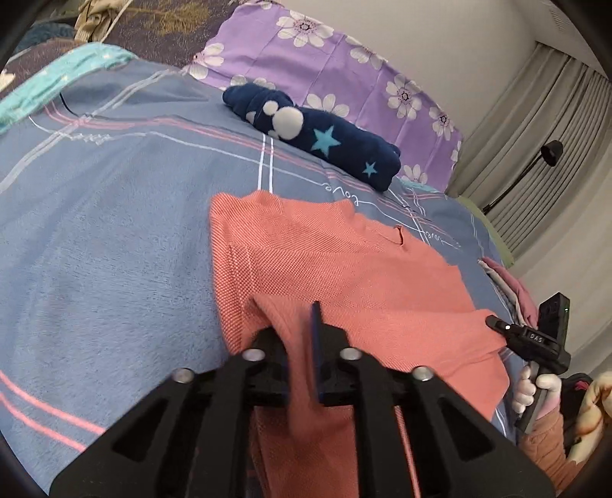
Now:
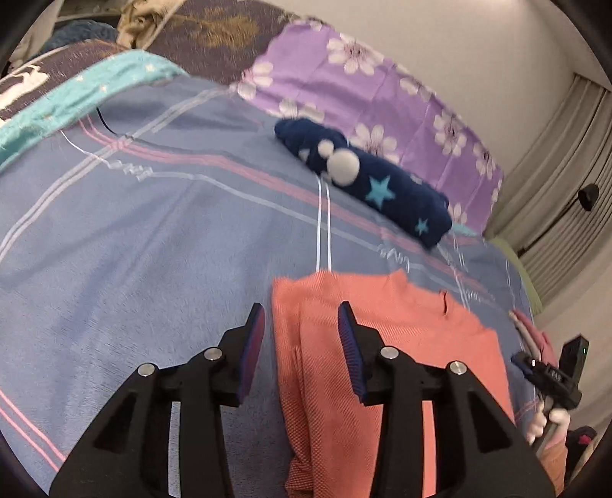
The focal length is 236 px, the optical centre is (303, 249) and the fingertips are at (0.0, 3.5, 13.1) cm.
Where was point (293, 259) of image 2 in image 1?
[234, 186]
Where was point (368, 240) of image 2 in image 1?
[314, 179]
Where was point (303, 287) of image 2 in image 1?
[240, 201]
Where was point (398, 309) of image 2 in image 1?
[345, 230]
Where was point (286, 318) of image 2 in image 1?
[223, 225]
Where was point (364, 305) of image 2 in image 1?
[306, 221]
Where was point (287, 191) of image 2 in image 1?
[232, 140]
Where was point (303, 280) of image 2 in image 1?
[241, 197]
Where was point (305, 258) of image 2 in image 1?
[246, 186]
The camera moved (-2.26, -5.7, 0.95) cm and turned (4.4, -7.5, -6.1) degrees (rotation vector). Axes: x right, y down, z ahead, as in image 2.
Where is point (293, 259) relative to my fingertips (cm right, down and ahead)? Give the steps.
Same point in image 1: (234, 186)
Lens distortion: small
With the camera's turn undone = (234, 186) rotated by (-4.4, 7.5, 6.1) degrees = (273, 201)
Shift in y = 201 - 259 = -58 px
Pixels from centre = 201 - 249 = -48 px
Depth = (focal length · move down - pixels from centre · move ahead) / shift = (236 · (-5.7) - (-48) · 0.95) / (-58) = (-1345.2 - (-45.6)) / (-58) = -1299.6 / (-58) = 22.4 cm
Right of the camera = (x - centre x) · depth / focal length = (293 - 303) · 22.4 / 236 = -0.9 cm
Down from the camera = (y - centre y) · depth / focal length = (259 - 249) · 22.4 / 236 = 0.9 cm
Offset = (right, down, depth) - fingertips = (-0.9, 0.9, 22.4) - (0.0, 3.5, 13.1) = (-0.9, -2.6, 9.3) cm
Between the fingers? no
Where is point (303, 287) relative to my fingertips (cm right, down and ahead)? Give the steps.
Same point in image 1: (240, 201)
Lens distortion: small
With the camera's turn undone = (240, 201) rotated by (-4.4, 7.5, 6.1) degrees = (277, 216)
Shift in y = 216 - 287 = -71 px
Pixels from centre = 216 - 249 = -33 px
Depth = (focal length · move down - pixels from centre · move ahead) / shift = (236 · (-5.7) - (-33) · 0.95) / (-71) = (-1345.2 - (-31.35)) / (-71) = -1313.85 / (-71) = 18.5 cm
Right of the camera = (x - centre x) · depth / focal length = (303 - 303) · 18.5 / 236 = 0.0 cm
Down from the camera = (y - centre y) · depth / focal length = (287 - 249) · 18.5 / 236 = 3.0 cm
Offset = (right, down, depth) - fingertips = (0.0, 3.0, 18.5) - (0.0, 3.5, 13.1) = (0.0, -0.5, 5.4) cm
Between the fingers? no
